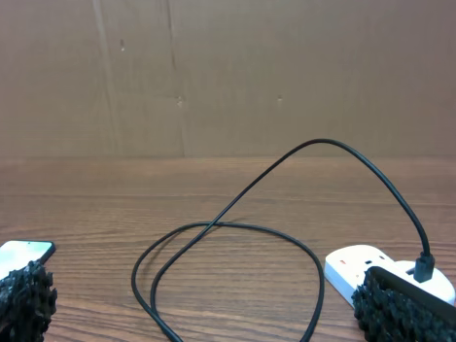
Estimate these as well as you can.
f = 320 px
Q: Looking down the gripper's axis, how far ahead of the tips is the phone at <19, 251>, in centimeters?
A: 25
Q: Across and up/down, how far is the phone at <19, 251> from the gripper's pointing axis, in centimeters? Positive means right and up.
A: (-25, -20)
